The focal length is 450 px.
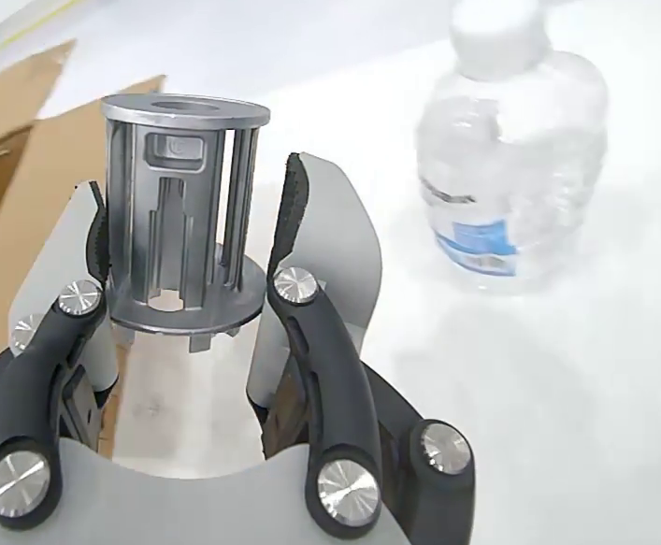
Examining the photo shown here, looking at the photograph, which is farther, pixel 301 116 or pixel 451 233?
pixel 301 116

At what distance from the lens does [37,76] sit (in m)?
0.33

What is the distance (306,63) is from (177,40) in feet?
2.53

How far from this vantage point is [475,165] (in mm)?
213

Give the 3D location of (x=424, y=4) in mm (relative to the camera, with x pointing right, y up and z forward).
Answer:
(296, 793, 1338)

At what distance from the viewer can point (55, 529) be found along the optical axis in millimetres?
57

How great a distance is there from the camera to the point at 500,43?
167 millimetres

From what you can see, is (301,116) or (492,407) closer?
(492,407)

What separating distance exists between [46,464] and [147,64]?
209.1 cm

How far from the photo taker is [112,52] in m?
1.95

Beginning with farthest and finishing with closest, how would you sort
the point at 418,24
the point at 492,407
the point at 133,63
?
the point at 133,63
the point at 418,24
the point at 492,407

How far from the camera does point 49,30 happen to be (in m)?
2.47

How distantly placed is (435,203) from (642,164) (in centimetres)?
15.5

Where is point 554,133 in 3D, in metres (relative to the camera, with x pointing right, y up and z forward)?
(0.090, 0.055, 0.199)

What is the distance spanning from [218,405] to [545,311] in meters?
0.22

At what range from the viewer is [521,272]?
281 mm

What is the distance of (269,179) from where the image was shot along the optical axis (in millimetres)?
405

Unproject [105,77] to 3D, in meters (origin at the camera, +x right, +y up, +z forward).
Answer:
(-1.070, 0.909, 1.873)

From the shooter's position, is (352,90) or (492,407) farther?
(352,90)

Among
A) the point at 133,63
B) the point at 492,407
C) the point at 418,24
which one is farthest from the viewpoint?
the point at 133,63

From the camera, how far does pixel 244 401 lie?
1.093 ft

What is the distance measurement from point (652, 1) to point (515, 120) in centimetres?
26.2

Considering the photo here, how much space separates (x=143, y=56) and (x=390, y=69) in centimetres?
184.4
